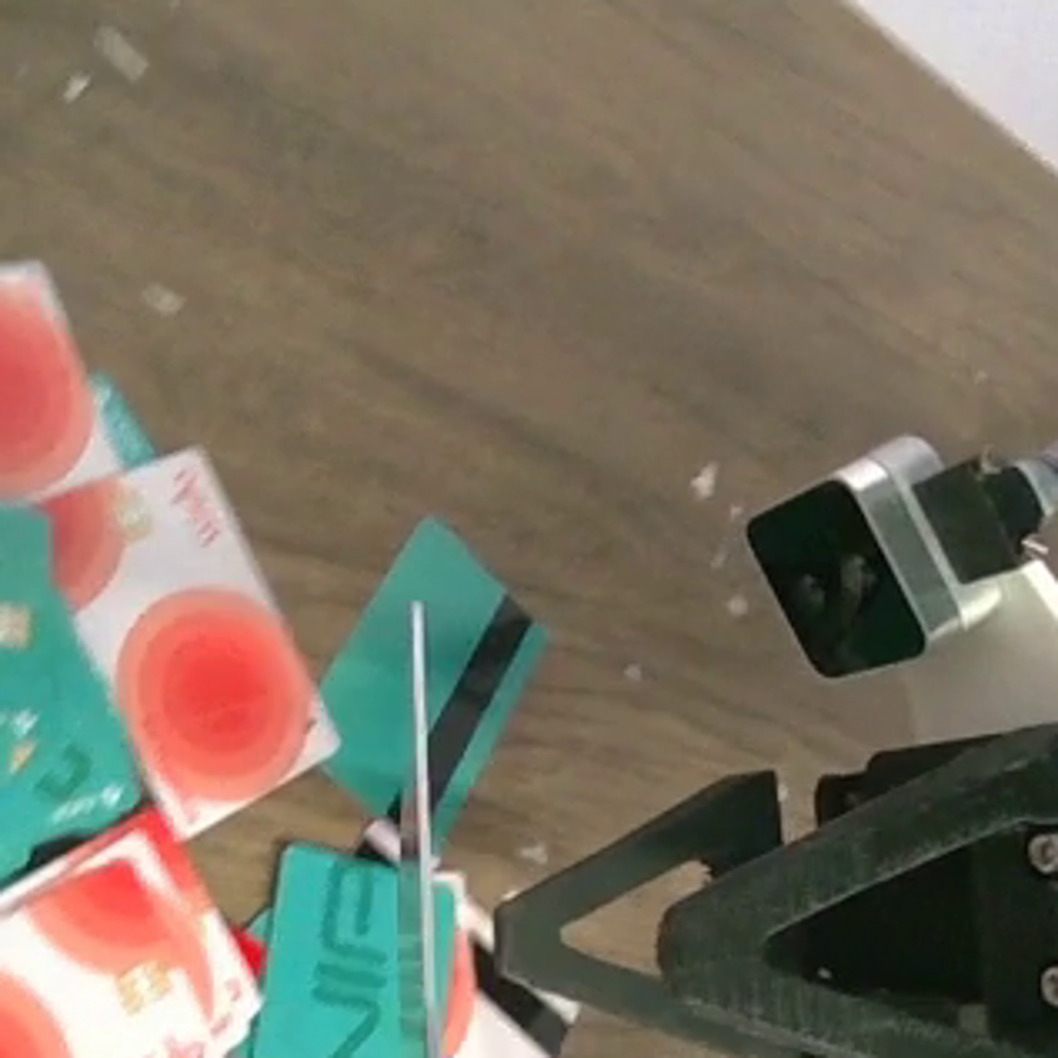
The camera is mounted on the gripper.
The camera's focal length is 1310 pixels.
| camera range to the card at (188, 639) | 32 cm |
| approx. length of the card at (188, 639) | 8 cm |
